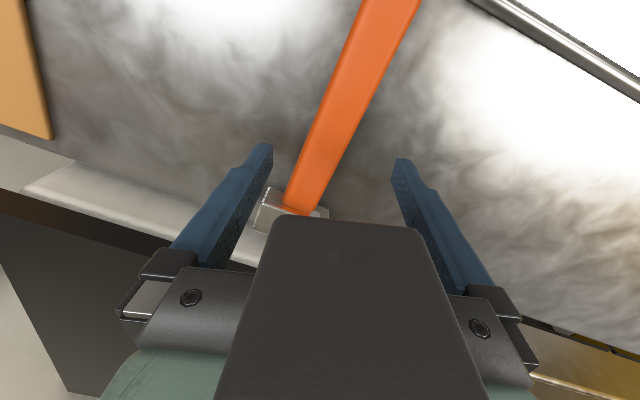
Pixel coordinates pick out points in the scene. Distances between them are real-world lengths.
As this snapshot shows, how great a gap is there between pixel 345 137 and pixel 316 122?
0.110 feet

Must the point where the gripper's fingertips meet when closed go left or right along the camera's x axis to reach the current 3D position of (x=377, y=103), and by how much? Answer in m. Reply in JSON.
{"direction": "right", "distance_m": 0.055}

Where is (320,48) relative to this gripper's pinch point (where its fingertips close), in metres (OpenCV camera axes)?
(-0.008, -0.127, 0.081)

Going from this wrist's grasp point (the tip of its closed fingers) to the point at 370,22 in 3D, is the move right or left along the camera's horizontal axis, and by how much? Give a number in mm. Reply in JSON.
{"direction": "right", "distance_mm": 32}

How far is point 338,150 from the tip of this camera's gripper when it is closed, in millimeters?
104

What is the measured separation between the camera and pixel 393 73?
10.09 inches

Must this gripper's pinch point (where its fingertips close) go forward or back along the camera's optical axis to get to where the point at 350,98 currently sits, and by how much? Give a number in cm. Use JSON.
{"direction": "forward", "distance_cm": 6.9}

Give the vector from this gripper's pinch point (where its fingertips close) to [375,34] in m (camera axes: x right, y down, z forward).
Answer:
(0.037, -0.112, 0.039)

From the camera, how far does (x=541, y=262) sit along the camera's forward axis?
0.395 meters

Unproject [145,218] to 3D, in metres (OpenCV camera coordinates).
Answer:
(-0.227, 0.024, 0.321)

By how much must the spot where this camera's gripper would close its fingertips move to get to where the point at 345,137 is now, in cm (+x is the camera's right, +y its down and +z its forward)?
(1.8, -4.0, 9.1)

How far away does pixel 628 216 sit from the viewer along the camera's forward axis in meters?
0.337

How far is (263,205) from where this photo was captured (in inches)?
11.73

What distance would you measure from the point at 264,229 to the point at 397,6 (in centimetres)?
26.4

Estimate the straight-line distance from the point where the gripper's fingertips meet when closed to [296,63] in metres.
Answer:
0.151

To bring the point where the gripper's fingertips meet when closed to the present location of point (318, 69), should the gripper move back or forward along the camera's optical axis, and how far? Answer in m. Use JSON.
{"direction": "forward", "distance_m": 0.092}

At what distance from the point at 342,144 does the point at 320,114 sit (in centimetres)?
3.9

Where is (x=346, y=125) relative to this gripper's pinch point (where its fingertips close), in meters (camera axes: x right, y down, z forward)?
(0.018, -0.050, 0.083)

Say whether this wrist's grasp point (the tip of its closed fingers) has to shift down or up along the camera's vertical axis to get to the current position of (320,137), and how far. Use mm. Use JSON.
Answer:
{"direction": "up", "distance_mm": 40}

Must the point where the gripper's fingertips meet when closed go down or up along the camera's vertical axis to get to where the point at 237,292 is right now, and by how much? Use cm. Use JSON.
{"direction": "down", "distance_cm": 4.8}
